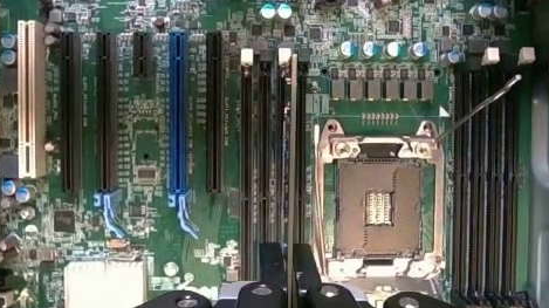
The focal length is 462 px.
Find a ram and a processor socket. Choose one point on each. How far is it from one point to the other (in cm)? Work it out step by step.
Ram: pixel (290, 167), depth ≈ 25.6 cm
Processor socket: pixel (378, 206), depth ≈ 27.0 cm
Difference across the image ≈ 5.8 cm
Depth difference = 27.0 - 25.6 = 1.4 cm
Distance = √(difference across the image² + depth difference²) = √(5.8² + 1.4²) = 6.0 cm
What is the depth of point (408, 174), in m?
0.27
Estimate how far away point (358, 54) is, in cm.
26.8
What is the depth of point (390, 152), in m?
0.27
